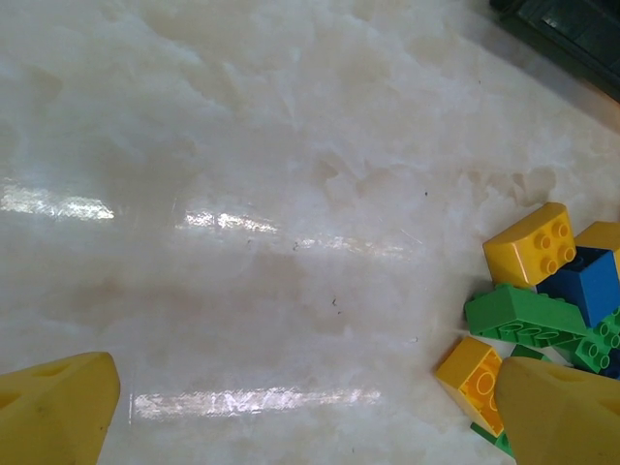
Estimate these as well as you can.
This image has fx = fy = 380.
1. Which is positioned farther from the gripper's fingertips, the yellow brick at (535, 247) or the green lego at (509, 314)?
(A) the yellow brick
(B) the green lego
(A) the yellow brick
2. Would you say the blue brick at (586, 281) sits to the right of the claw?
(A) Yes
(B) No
(A) Yes
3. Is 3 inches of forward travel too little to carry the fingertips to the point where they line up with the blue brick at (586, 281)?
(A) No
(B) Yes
(B) Yes
